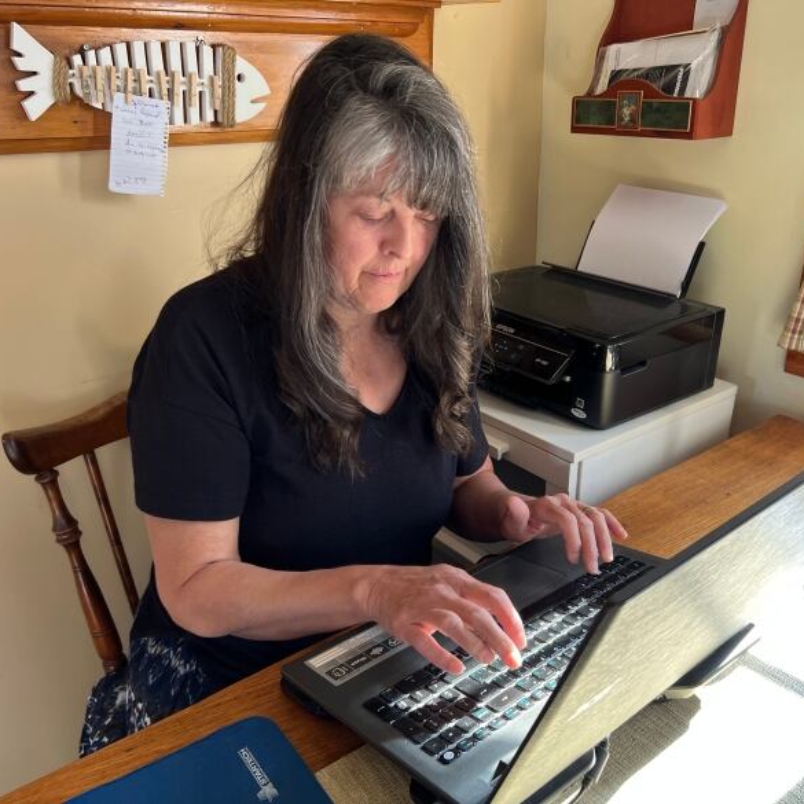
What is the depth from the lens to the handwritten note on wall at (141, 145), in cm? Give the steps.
Edge pixels: (141, 96), (136, 195)
Physical size across the line of sight ≈ 16.4 cm
Size in pixels = √((141 − 136)² + (195 − 96)²) = 99 px
Focal length ≈ 800 px
Distance = focal length × physical size / size in pixels = 800 × 16.4 / 99 = 132.5 cm
